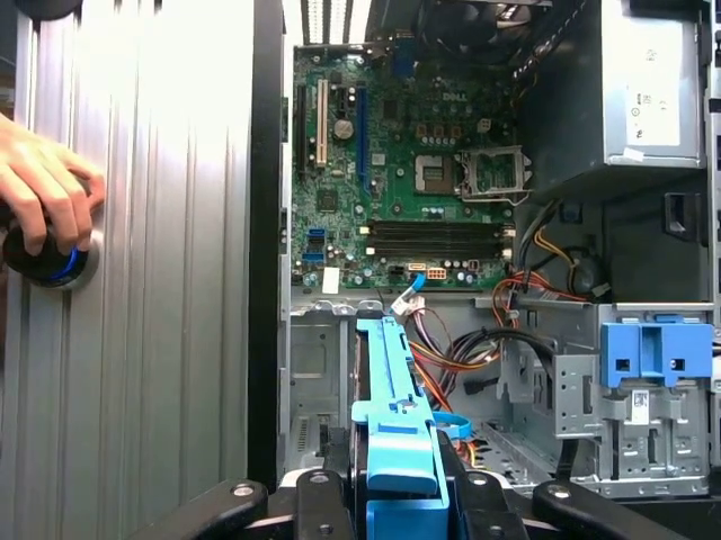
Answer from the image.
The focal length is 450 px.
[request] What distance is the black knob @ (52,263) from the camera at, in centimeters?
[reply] 41.3 cm.
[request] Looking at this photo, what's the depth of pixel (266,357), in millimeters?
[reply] 291 mm.
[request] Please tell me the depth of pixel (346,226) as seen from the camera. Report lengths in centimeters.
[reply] 45.4 cm.
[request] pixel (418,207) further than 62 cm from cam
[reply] No.
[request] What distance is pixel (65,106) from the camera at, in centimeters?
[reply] 44.9 cm.
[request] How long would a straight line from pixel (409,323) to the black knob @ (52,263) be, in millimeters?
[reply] 347 mm.
